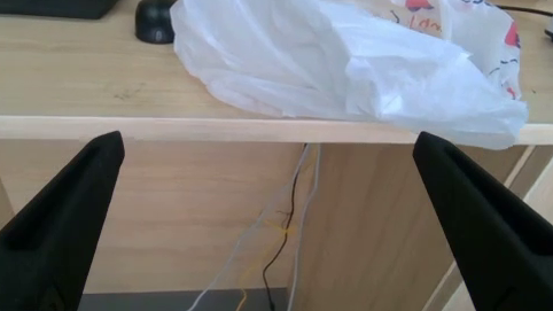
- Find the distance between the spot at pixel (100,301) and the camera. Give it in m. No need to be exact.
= 1.06
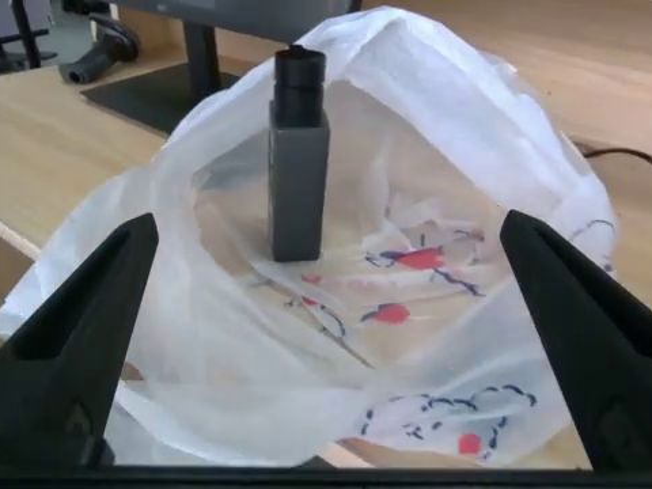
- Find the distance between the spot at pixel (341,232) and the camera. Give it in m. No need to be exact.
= 0.35
